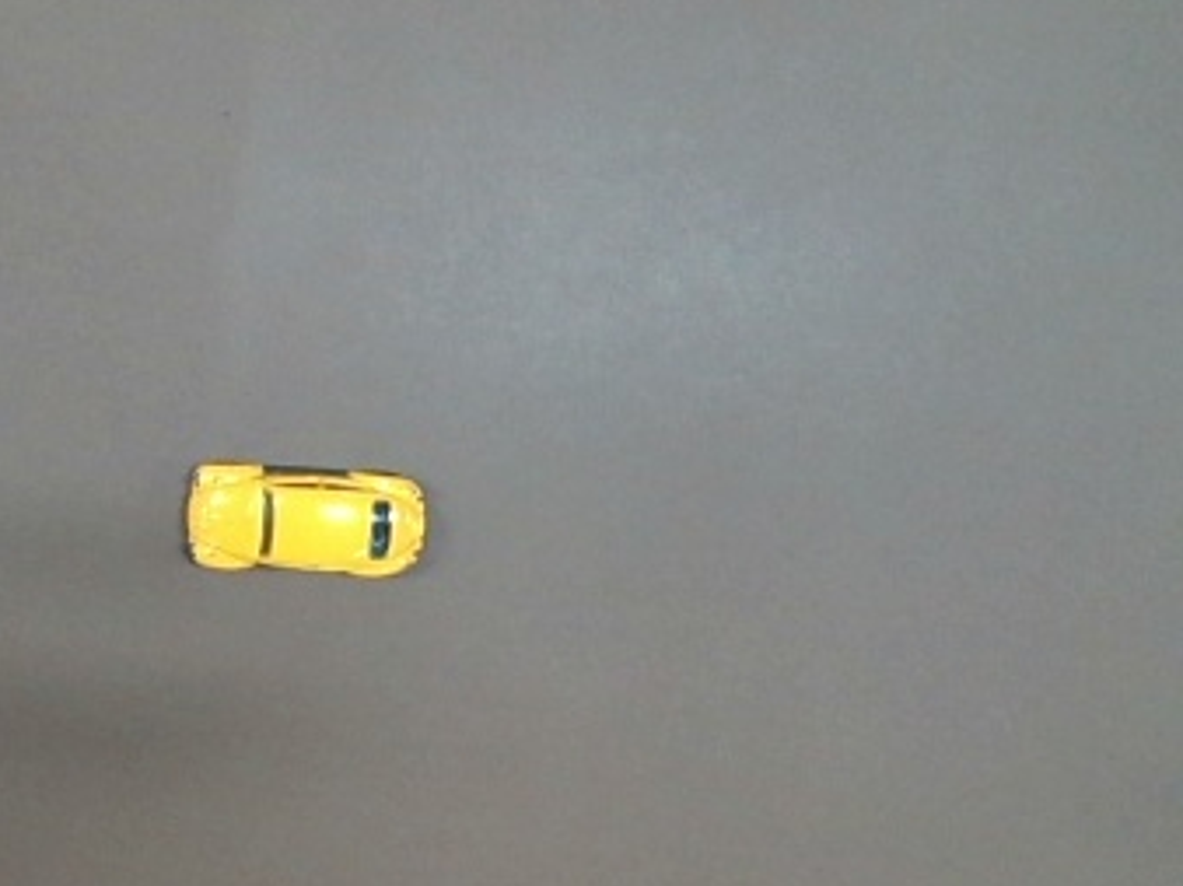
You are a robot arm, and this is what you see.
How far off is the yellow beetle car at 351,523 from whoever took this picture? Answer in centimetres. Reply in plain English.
From the lens, the yellow beetle car at 351,523 is about 58.4 centimetres away.
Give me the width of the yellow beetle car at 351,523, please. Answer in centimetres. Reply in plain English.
The real-world width of the yellow beetle car at 351,523 is close to 4.2 centimetres.
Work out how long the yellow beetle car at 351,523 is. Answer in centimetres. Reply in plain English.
The estimate for the length of the yellow beetle car at 351,523 is 10.3 centimetres.
